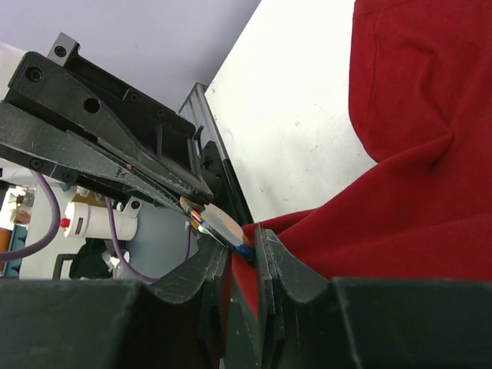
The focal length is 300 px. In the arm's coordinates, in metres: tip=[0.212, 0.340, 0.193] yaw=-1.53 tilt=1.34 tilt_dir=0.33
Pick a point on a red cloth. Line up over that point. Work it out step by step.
Red cloth: pixel (413, 219)
Where the gripper would land: (238, 221)
Error right in the picture ≈ 0.018 m
Error up in the picture ≈ 0.021 m
Picture right, in the arm's axes = (cos(yaw), sin(yaw)) = (cos(-1.53), sin(-1.53)) = (0.041, -0.999)
Picture up, in the arm's axes = (-sin(yaw), cos(yaw)) = (0.999, 0.041)
Move = error right × picture right + error up × picture up = 0.018 × (0.041, -0.999) + 0.021 × (0.999, 0.041) = (0.022, -0.017) m
New position = tip + move = (0.212, 0.340) + (0.022, -0.017) = (0.234, 0.323) m
Length of the move = √(0.022² + (-0.017)²) = 0.028 m
Lined up before moving (within 0.02 m)? 0.028 ≥ 0.02, so no
